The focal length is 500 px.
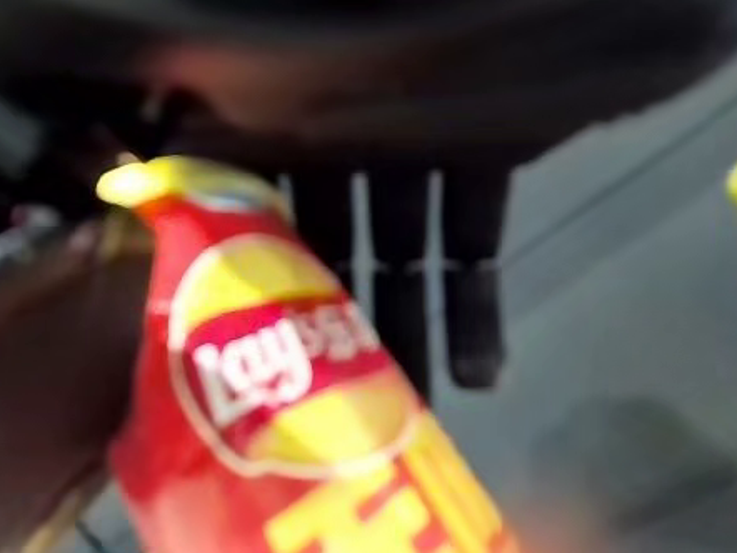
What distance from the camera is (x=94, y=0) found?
0.048m

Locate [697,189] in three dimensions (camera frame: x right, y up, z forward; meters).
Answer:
(0.208, 0.055, 0.307)

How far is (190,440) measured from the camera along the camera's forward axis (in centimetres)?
6.5

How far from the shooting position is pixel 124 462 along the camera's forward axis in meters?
0.068

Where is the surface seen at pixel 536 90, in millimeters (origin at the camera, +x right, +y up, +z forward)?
(21, 23, 60)

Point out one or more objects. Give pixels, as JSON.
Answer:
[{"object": "red can", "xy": [314, 472]}]

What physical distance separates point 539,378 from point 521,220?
0.377 ft

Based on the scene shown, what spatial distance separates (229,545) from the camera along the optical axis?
6.2 cm

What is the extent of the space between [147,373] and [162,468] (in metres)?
0.012

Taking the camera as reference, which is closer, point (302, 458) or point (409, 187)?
point (302, 458)

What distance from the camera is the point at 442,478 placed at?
0.070 m

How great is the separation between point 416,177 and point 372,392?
0.047 m

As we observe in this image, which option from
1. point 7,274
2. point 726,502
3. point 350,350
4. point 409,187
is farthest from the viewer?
point 726,502

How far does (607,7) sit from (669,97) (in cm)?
1.9

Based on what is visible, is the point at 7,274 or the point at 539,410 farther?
the point at 539,410

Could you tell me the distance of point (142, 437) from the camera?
0.222 ft

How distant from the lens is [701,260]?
31.4 cm

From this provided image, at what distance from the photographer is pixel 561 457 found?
14.26 inches
